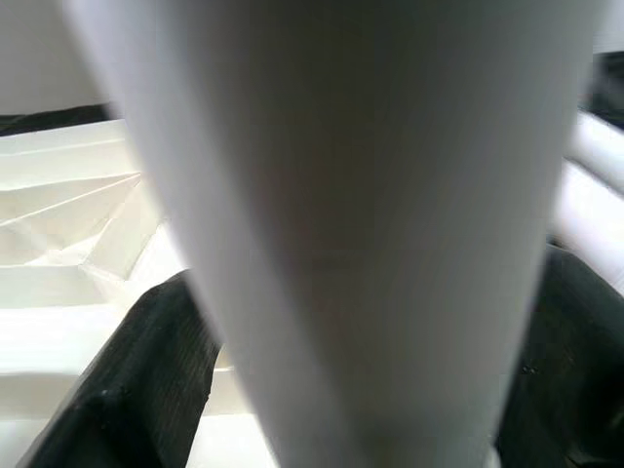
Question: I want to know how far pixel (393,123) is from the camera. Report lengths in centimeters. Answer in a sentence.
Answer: The camera sees pixel (393,123) at a depth of 7.5 cm.

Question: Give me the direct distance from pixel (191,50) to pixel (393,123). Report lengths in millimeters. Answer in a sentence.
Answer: Between pixel (191,50) and pixel (393,123), the distance is 41 mm.

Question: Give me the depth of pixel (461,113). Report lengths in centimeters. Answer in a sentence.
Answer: Seen from the camera, pixel (461,113) lies at a depth of 8.2 cm.

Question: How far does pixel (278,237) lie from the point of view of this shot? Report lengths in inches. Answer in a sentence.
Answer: The distance between the lens and pixel (278,237) is 3.2 in.

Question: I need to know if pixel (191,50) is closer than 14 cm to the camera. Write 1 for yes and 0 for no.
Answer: 1

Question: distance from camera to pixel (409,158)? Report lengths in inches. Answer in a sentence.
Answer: From where the picture was taken, pixel (409,158) is about 3.0 in away.

